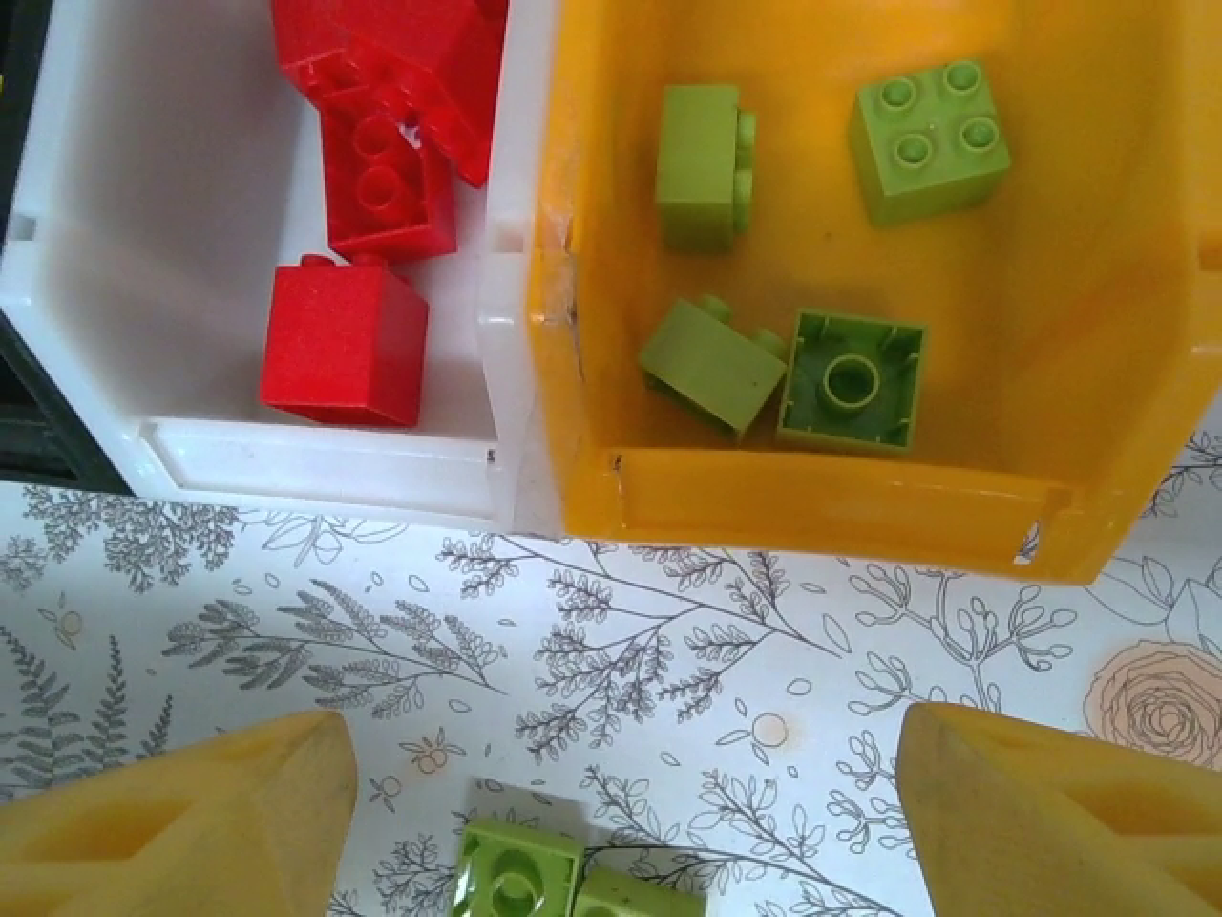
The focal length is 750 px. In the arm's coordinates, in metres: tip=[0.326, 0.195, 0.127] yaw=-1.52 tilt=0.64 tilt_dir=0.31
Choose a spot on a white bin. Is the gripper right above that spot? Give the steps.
White bin: pixel (325, 453)
Spot straight below the gripper: (698, 659)
Offset right in the image: about -0.086 m
Offset up in the image: about 0.052 m
Image right, in the arm's axes = (cos(yaw), sin(yaw)) = (cos(-1.52), sin(-1.52)) = (0.051, -0.999)
Image up, in the arm's axes = (-sin(yaw), cos(yaw)) = (0.999, 0.051)
Move = offset right * image right + offset up * image up = -0.086 * (0.051, -0.999) + 0.052 * (0.999, 0.051) = (0.048, 0.089) m
New position = tip + move = (0.326, 0.195) + (0.048, 0.089) = (0.374, 0.284) m
Length of the move = sqrt(0.048^2 + 0.089^2) = 0.101 m
Lined up (within 0.02 m)? 0.101 >= 0.02, so no
